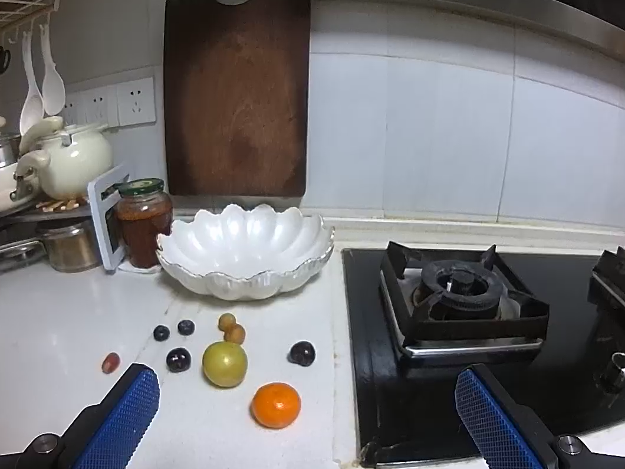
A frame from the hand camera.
Operator: Does a tool sliding straight from the green lid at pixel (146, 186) to the orange fruit at pixel (277, 404) move toward the image's left edge?
Robot: no
Operator: If the orange fruit at pixel (277, 404) and the green lid were swept leftward together in the camera's view, which of the orange fruit at pixel (277, 404) or the green lid would be at the back, liable to be bumped from behind?
Robot: the orange fruit
Operator: Suppose someone insists the green lid is not closer to the camera than the orange fruit at pixel (277, 404). Are they right or wrong?
Robot: right
Operator: Reading the image line by line, starting at the top like a page of text, which of the green lid or the orange fruit at pixel (277, 404) comes earlier?
Robot: the green lid
Operator: With view-space z negative in front of the camera, would the green lid or the orange fruit at pixel (277, 404) have a z of greater magnitude? Answer the green lid or the orange fruit at pixel (277, 404).
Robot: the green lid
